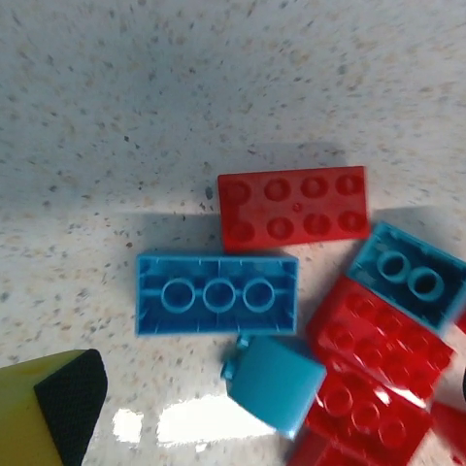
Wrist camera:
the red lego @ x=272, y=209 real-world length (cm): 6
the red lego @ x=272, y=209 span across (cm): 3
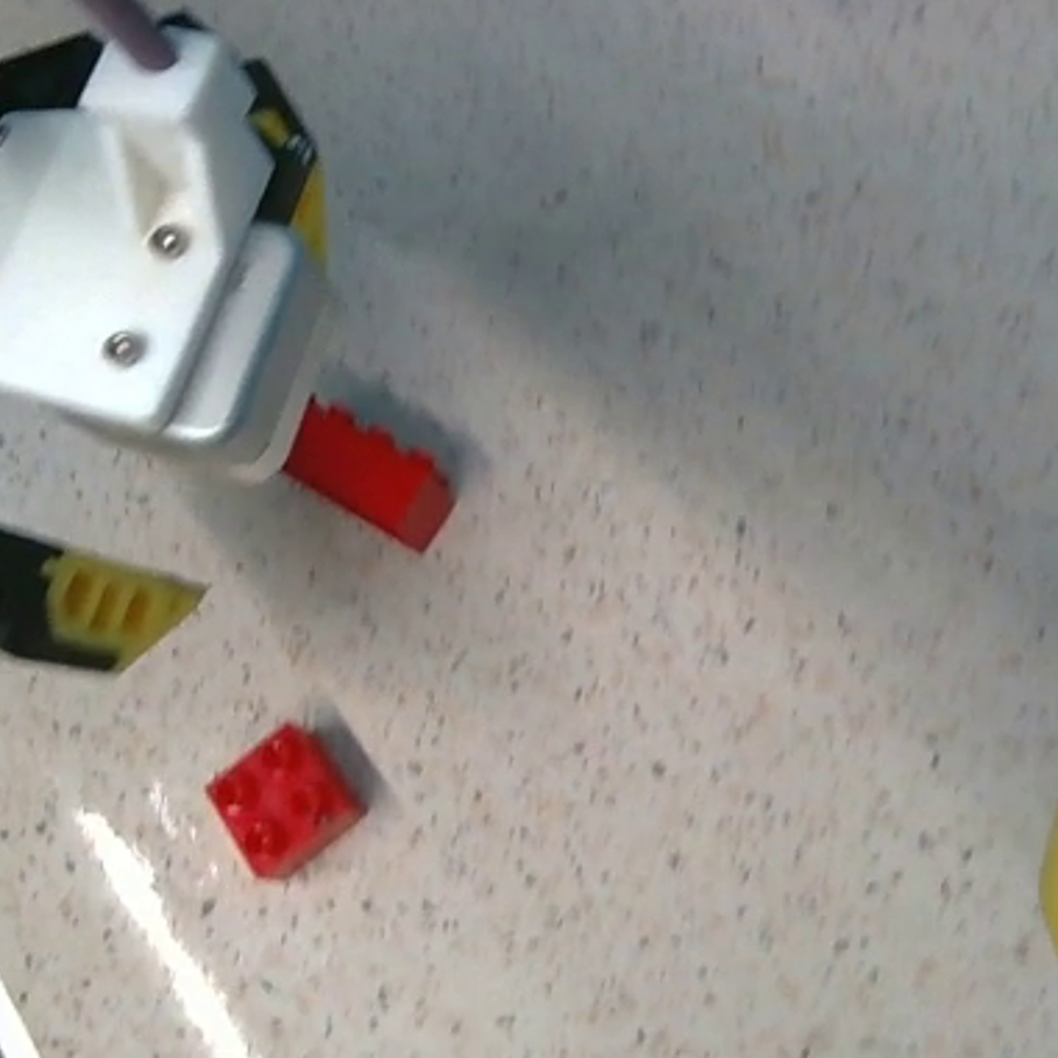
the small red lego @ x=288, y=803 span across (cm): 3
